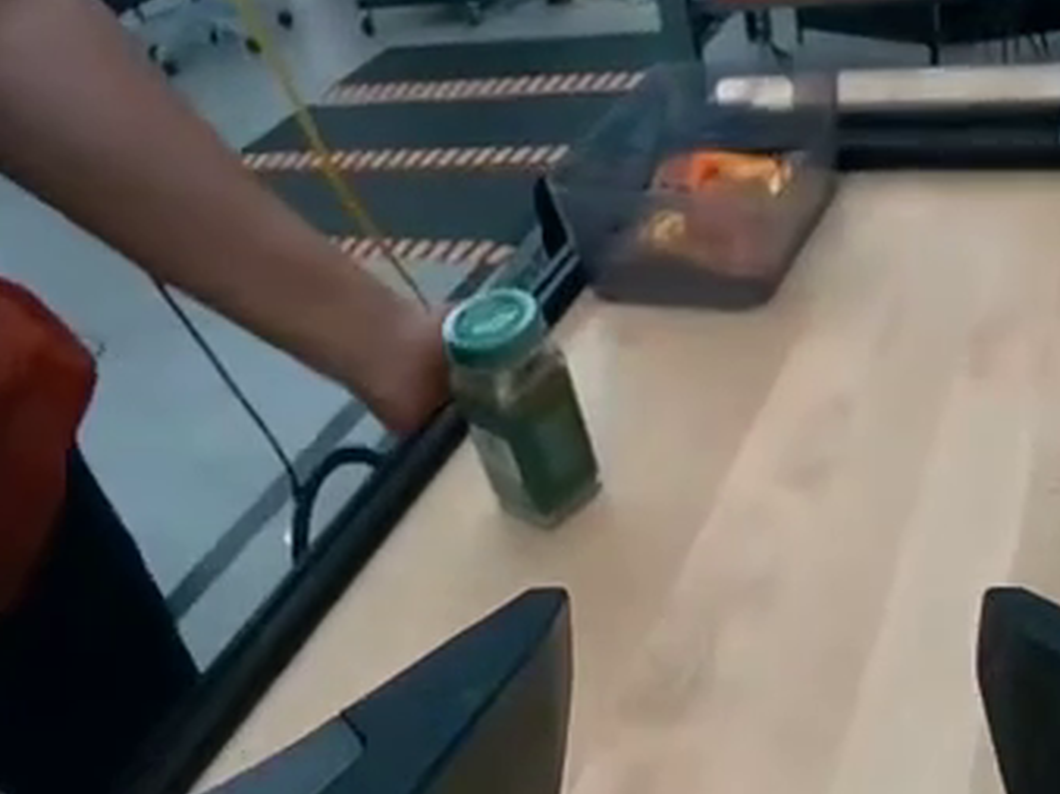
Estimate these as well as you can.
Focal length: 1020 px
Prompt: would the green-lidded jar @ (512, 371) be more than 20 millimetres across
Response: yep

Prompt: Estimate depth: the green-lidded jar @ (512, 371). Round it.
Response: Roughly 45 centimetres.

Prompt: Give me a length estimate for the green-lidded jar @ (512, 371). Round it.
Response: My estimate is 11 centimetres.

